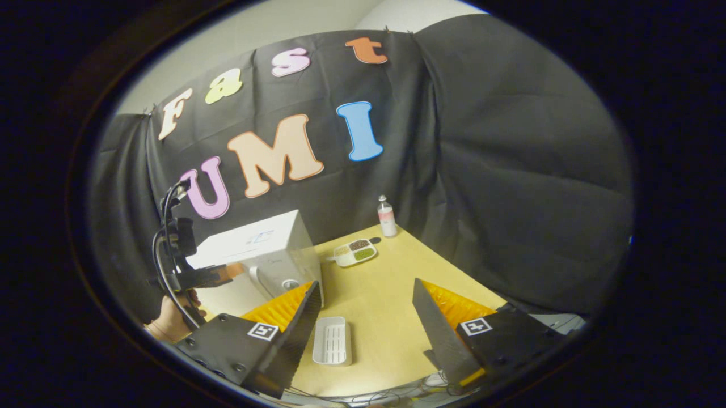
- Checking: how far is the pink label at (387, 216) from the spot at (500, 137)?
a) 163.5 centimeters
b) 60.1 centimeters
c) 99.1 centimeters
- b)
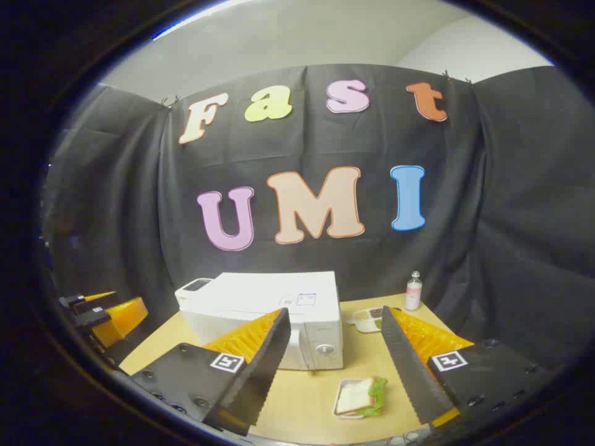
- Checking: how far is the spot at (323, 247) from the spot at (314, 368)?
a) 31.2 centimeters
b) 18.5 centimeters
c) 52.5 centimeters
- c)
